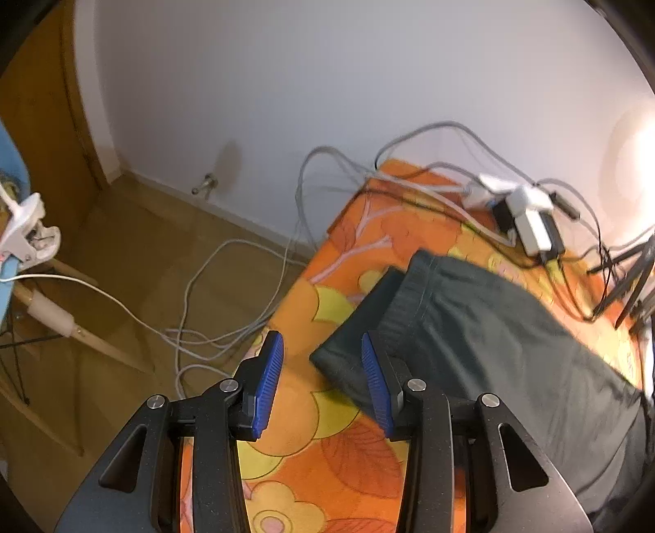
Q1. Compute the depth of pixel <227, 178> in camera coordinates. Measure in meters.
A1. ~0.601 m.

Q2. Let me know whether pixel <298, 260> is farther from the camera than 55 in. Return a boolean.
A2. False

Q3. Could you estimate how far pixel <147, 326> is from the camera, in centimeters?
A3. ~50.1 cm.

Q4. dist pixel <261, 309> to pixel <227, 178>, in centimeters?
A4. ~35.3 cm.

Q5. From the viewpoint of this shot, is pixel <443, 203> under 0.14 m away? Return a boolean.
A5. False

